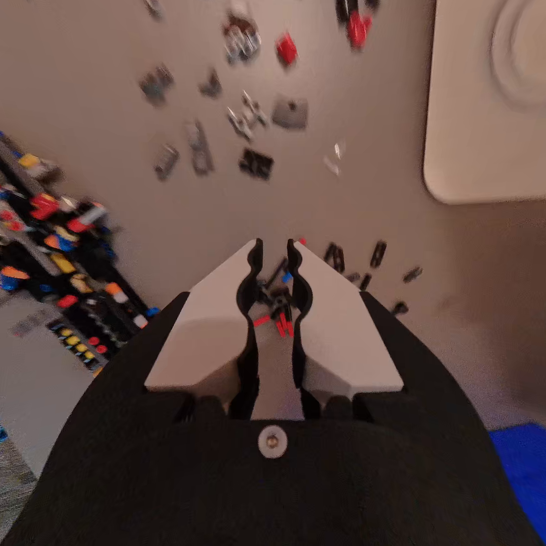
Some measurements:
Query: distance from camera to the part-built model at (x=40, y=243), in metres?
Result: Approximately 0.178 metres.
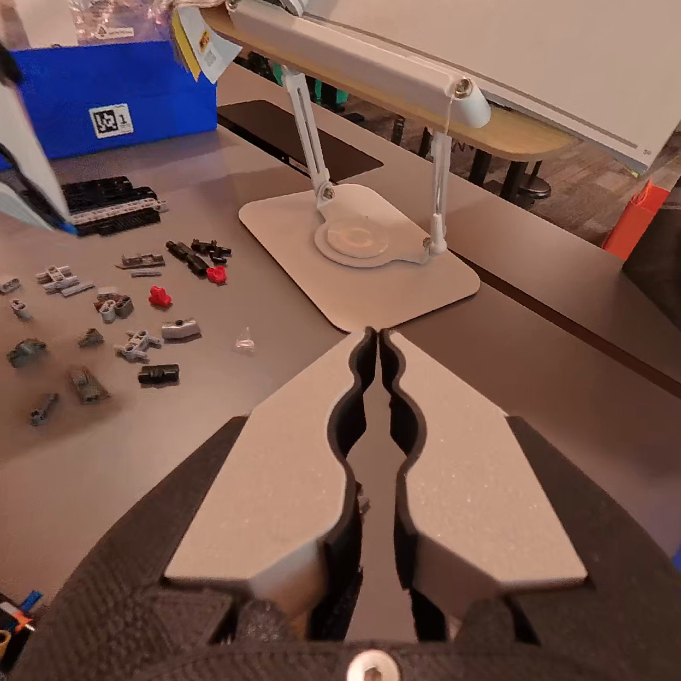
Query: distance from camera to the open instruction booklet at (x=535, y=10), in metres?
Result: Approximately 0.263 metres.
